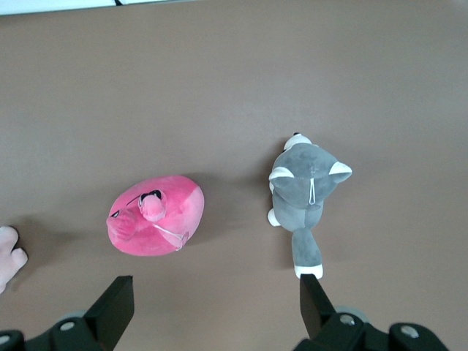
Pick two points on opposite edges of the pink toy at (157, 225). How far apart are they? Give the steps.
True size ≈ 14.2 cm
Edges: (150, 179), (162, 254)
Apparent size = sqrt((162 - 150)^2 + (254 - 179)^2) = 76 px
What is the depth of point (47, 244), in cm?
61.8
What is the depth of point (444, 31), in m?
0.59
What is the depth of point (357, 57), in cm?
59.5
